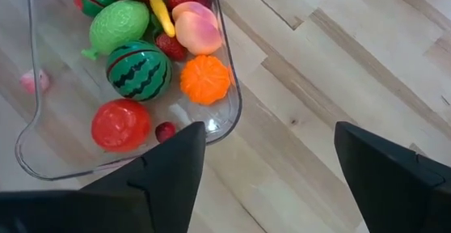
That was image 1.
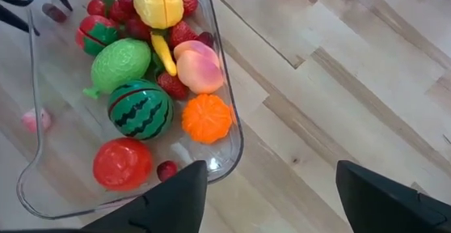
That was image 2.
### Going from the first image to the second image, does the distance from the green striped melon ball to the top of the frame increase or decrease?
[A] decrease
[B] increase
[B]

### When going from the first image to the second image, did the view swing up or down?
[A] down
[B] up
[B]

